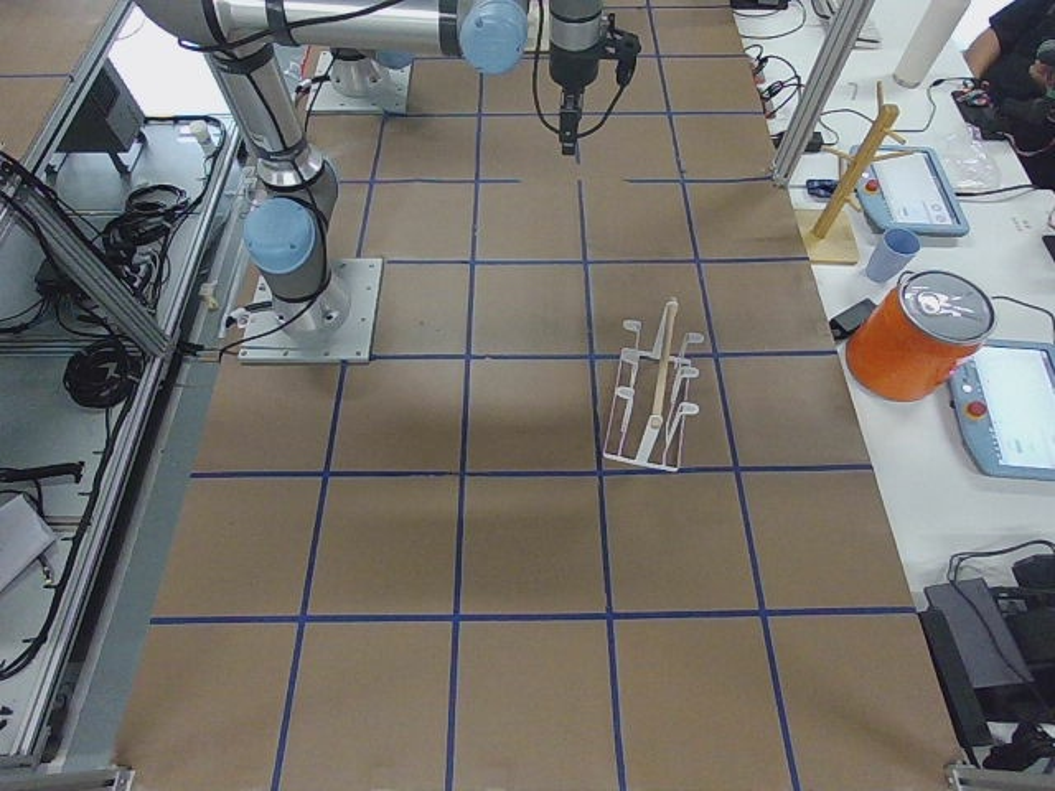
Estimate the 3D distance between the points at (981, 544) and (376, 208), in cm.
136.8
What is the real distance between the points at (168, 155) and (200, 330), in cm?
81.2
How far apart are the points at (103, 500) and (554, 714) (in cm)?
151.4
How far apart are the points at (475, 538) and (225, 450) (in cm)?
48.3
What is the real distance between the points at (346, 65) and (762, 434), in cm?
131.2
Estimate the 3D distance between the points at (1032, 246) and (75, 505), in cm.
256.5
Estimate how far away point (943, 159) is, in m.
1.544
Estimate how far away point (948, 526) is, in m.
1.086
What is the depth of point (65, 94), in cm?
155.6
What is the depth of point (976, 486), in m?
1.120
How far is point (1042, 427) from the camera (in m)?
1.156
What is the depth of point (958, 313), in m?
1.059
